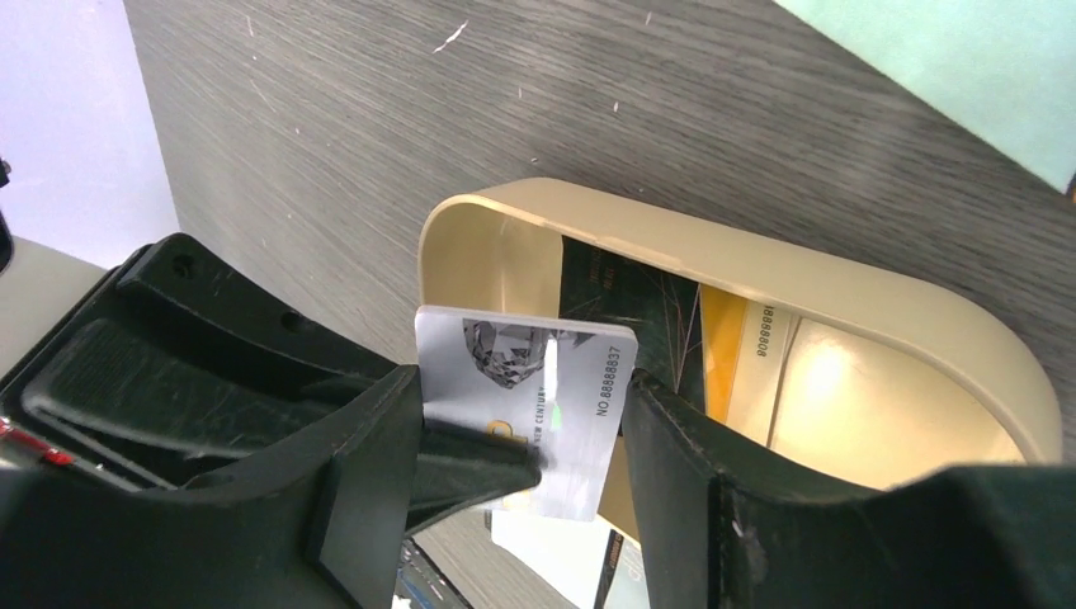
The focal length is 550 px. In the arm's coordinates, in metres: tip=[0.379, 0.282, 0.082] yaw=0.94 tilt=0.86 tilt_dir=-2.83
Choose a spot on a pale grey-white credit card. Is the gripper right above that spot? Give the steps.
Pale grey-white credit card: pixel (524, 374)
Going straight down, the gripper lands at: (520, 377)
Gap right in the image ≈ 0.006 m
Gap up in the image ≈ 0.005 m
Image right, in the arm's axes = (cos(yaw), sin(yaw)) = (cos(0.94), sin(0.94)) = (0.590, 0.808)
Image up, in the arm's axes = (-sin(yaw), cos(yaw)) = (-0.808, 0.590)
Move = gap right * image right + gap up * image up = 0.006 * (0.590, 0.808) + 0.005 * (-0.808, 0.590) = (-0.001, 0.008) m
Target = tip + move = (0.379, 0.282) + (-0.001, 0.008) = (0.378, 0.290) m
Distance to move = sqrt((-0.001)^2 + 0.008^2) = 0.008 m
Lined up (within 0.02 m)? 0.008 < 0.02, so yes
